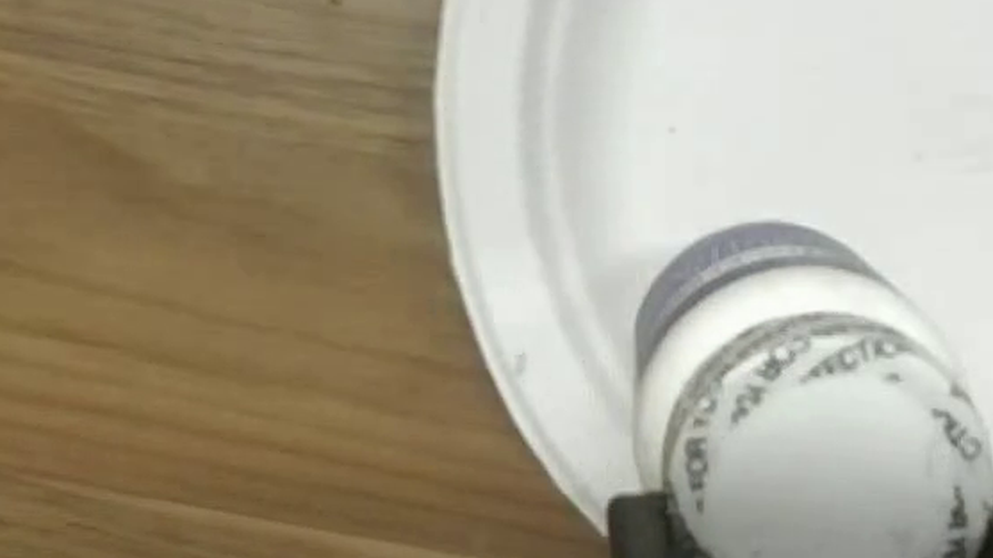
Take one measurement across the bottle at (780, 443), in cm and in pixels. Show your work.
True span ≈ 3.7 cm
Opposite edges: (669, 498), (951, 360)
Span in the image = √((951 - 669)² + (498 - 360)²) = 314 px
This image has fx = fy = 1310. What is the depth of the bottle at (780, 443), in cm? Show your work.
Depth = focal length · true span / span in the image = 1310 · 3.7 / 314 = 15.4 cm
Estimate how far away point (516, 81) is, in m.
0.236
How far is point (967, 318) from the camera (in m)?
0.247
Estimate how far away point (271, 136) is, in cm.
26.1
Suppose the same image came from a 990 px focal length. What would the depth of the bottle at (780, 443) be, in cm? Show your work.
Depth = focal length · true span / span in the image = 990 · 3.7 / 314 = 11.7 cm
